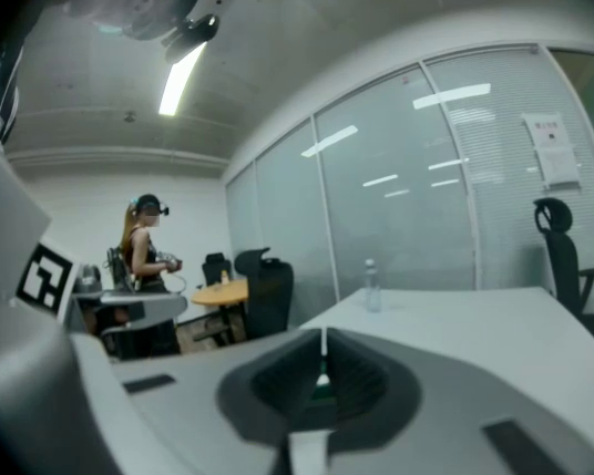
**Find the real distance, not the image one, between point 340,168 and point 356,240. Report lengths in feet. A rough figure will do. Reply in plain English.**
The vector from point 340,168 to point 356,240 has a length of 2 feet.

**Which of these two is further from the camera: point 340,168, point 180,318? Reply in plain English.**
Measured from the camera, the farther of point 340,168 and point 180,318 is point 180,318.

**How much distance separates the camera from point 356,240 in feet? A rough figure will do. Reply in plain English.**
Along the camera's viewing axis, point 356,240 is 4 feet out.

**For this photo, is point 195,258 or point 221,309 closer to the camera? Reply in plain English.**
Of the two, point 195,258 and point 221,309, the one nearest the camera is point 221,309.

